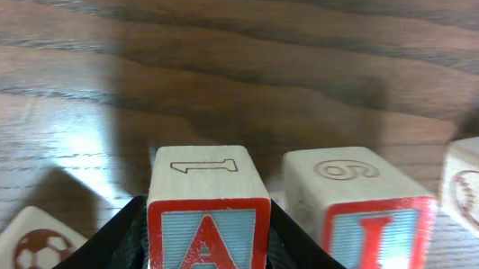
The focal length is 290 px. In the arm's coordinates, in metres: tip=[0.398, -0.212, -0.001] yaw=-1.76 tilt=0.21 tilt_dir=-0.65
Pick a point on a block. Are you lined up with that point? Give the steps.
Block: pixel (209, 200)
Where the gripper would land: (197, 210)
Error right in the picture ≈ 0.001 m
Error up in the picture ≈ 0.018 m
Picture right, in the arm's axes = (cos(yaw), sin(yaw)) = (cos(-1.76), sin(-1.76)) = (-0.188, -0.982)
Picture up, in the arm's axes = (-sin(yaw), cos(yaw)) = (0.982, -0.188)
Move = error right × picture right + error up × picture up = 0.001 × (-0.188, -0.982) + 0.018 × (0.982, -0.188) = (0.017, -0.004) m
Target = tip + move = (0.398, -0.212) + (0.017, -0.004) = (0.415, -0.216) m
Distance to move = √(0.017² + (-0.004)²) = 0.017 m
Lined up (within 0.02 m)? 0.017 < 0.02, so yes
